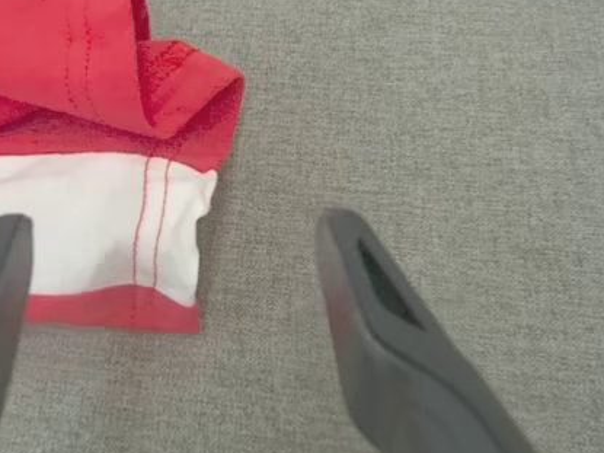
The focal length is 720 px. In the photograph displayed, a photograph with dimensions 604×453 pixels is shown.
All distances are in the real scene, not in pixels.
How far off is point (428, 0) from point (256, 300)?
125mm

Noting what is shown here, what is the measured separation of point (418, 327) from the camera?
9.0cm

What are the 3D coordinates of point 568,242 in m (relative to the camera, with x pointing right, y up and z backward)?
(0.070, -0.004, -0.202)

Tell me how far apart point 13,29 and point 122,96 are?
3.4 cm

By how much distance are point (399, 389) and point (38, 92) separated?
12.8 centimetres

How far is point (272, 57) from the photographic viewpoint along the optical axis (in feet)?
0.76

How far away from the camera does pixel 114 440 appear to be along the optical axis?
0.561ft

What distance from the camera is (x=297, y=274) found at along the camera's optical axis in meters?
0.19

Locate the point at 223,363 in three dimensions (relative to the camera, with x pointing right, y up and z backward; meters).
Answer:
(-0.020, -0.035, -0.181)

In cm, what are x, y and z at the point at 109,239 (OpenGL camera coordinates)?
(-4.5, -0.3, -16.2)

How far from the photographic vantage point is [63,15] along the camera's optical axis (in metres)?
0.17

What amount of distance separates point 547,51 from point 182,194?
0.14 metres

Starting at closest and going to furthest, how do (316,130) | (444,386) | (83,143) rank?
(444,386), (83,143), (316,130)

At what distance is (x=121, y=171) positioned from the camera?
16.7cm

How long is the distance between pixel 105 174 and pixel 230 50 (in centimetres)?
8.2

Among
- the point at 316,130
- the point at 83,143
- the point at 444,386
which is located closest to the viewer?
the point at 444,386

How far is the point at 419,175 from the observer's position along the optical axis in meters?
0.21

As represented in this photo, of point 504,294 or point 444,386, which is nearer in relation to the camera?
point 444,386

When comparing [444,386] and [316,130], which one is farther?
[316,130]

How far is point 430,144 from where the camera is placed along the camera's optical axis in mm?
216

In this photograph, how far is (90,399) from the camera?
0.17 meters

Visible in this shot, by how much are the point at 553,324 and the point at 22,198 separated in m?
0.14
